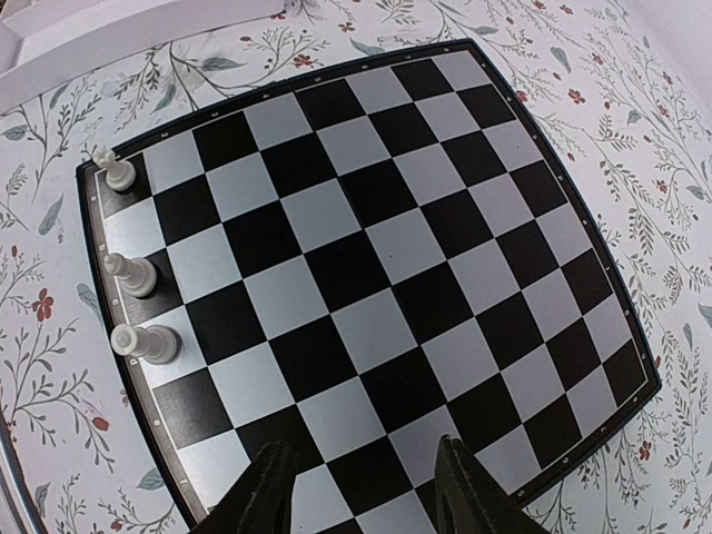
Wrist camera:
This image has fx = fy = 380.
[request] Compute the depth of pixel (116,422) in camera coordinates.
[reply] 16.3 centimetres.
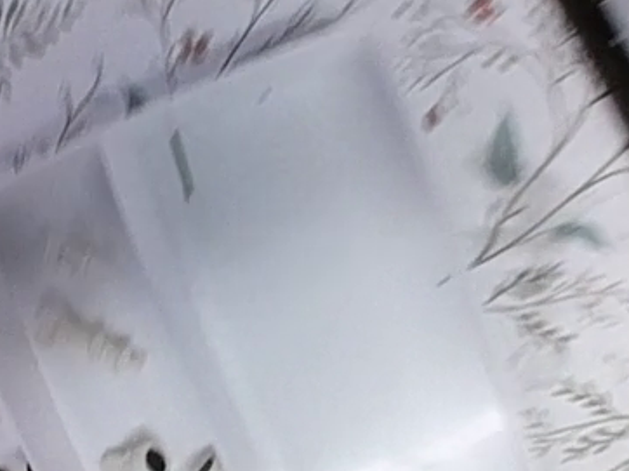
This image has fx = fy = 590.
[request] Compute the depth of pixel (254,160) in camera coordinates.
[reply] 22.1 centimetres.
